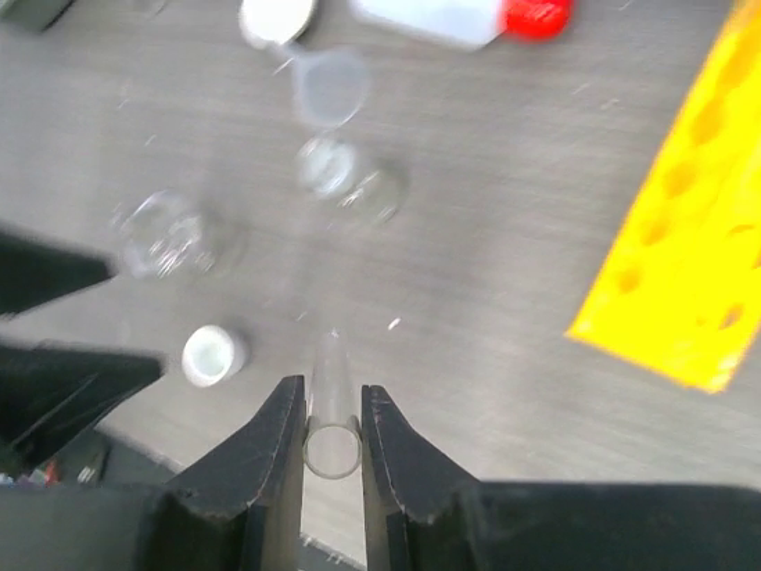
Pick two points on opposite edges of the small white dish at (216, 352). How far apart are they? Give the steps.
Real span ≈ 5.4 cm
Opposite edges: (183, 368), (241, 339)
Apparent span = √((241 - 183)² + (368 - 339)²) = 65 px
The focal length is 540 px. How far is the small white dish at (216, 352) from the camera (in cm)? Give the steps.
Distance from the camera = focal length · real span / apparent span = 540 · 5.4 / 65 = 44.9 cm
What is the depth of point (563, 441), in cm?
36.2
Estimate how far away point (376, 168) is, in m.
0.406
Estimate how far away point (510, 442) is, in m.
0.376
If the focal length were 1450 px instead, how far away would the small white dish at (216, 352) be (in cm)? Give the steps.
Distance from the camera = focal length · real span / apparent span = 1450 · 5.4 / 65 = 120.5 cm
